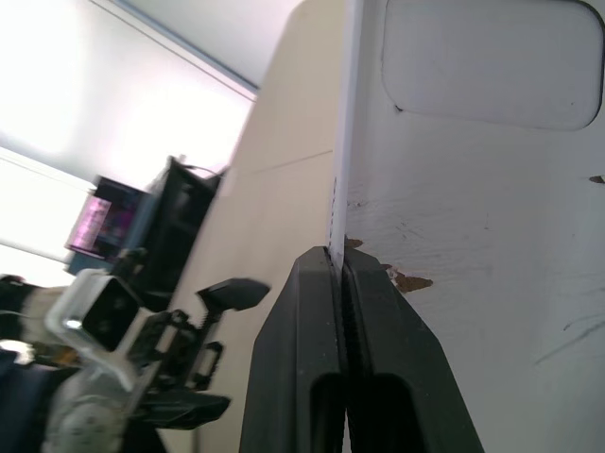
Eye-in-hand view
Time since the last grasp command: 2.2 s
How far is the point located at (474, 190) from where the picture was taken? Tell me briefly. Estimated at 11.2 centimetres.
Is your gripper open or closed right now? Closed on a thin edge
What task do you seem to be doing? I seem to be gripping a flat panel by its edge, perhaps to move or hold it.
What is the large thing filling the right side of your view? A scuffed, pale grey panel
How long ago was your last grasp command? My last grasp command was 2.2 s ago.
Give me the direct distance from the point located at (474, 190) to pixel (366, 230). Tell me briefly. Close to 3.8 centimetres.
